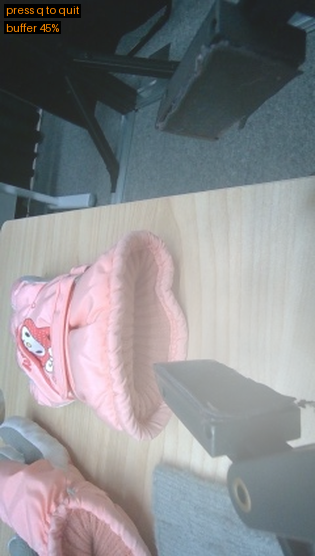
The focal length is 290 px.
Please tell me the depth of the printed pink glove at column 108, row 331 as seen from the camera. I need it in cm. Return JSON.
{"result_cm": 12.0}
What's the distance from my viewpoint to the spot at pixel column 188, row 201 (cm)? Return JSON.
{"result_cm": 16.1}
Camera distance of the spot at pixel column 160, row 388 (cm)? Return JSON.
{"result_cm": 8.9}
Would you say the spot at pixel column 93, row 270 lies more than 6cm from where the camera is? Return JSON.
{"result": true}
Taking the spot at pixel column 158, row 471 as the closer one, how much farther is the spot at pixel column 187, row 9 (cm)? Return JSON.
{"result_cm": 89.9}
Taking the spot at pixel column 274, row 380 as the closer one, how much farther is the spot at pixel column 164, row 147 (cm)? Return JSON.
{"result_cm": 96.2}
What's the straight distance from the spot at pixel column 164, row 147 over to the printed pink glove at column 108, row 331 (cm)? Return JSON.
{"result_cm": 109.5}
